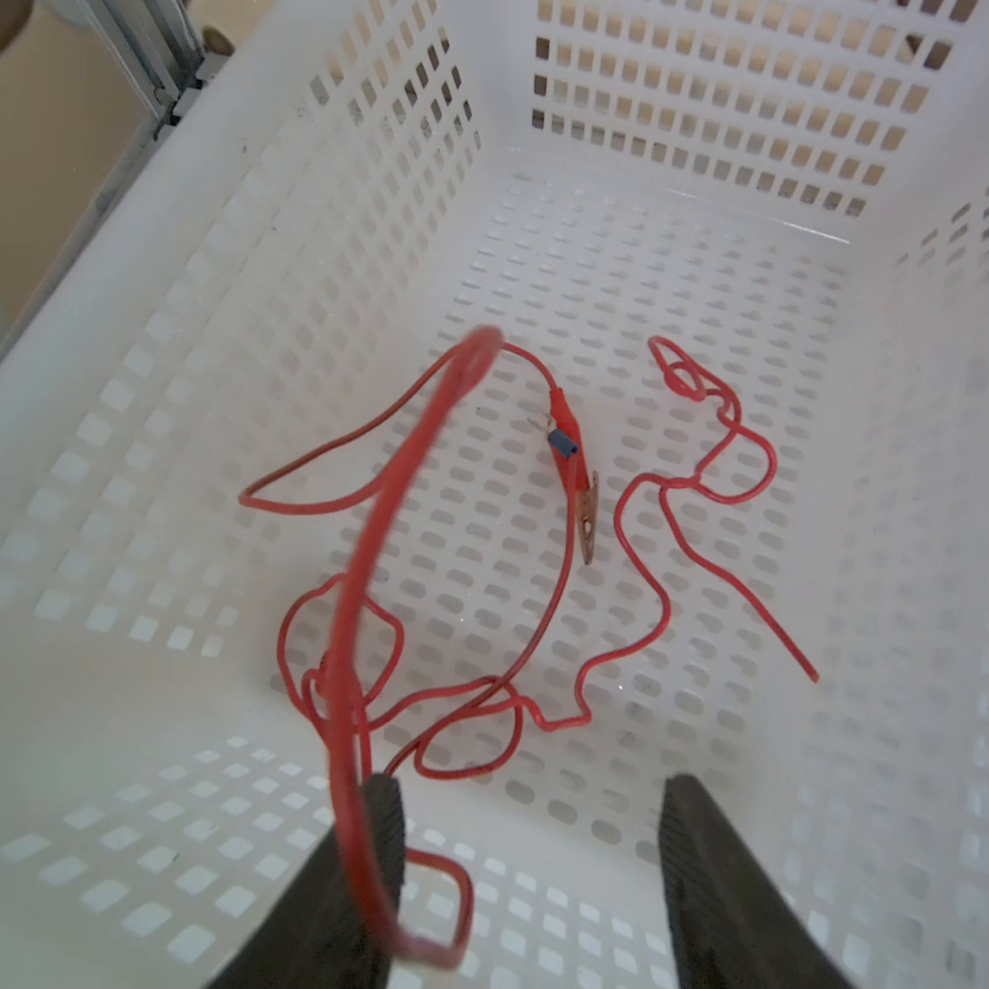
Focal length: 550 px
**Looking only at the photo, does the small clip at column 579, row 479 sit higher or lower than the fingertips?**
higher

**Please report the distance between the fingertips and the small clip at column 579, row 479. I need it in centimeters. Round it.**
14 centimeters

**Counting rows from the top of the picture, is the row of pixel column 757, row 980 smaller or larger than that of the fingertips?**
larger

